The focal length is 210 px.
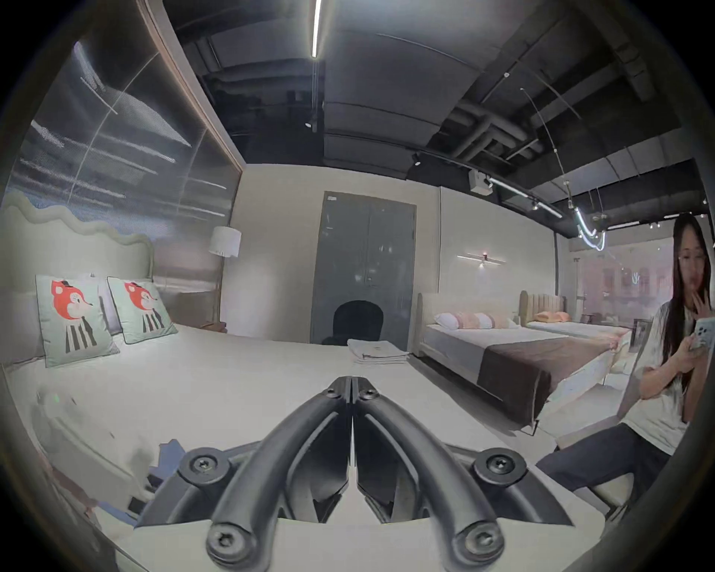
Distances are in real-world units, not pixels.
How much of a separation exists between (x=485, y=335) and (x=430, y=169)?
9.513ft

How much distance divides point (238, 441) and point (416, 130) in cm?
288.0

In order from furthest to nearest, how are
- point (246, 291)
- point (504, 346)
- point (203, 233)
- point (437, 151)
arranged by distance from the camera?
point (246, 291) > point (437, 151) > point (203, 233) > point (504, 346)

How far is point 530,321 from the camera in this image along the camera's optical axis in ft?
10.675

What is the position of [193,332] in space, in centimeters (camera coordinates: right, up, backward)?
(-107.0, -29.8, -109.6)

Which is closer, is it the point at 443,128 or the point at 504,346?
the point at 504,346

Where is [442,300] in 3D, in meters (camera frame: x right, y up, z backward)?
(1.253, -0.193, -2.944)

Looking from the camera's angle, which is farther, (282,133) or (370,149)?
(282,133)

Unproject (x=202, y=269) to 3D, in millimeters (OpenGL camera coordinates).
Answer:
(-1904, 214, -2154)

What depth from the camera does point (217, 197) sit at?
223.2cm

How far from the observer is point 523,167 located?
2869 mm

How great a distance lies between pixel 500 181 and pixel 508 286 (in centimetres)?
194.3

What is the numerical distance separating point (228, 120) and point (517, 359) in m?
5.164

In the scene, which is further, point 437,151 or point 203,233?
point 437,151

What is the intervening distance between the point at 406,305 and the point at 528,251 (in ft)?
9.974

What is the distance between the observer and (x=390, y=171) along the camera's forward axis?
2974 millimetres

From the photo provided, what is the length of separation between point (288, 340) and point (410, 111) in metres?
3.204

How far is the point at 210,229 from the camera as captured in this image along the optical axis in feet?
7.293

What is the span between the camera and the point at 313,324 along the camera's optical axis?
2.877 meters

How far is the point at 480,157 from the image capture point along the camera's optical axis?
126.35 inches

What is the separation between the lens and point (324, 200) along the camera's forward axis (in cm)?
293.6

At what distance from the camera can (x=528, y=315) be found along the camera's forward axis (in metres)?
3.255

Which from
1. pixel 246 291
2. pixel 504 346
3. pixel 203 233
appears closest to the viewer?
pixel 504 346
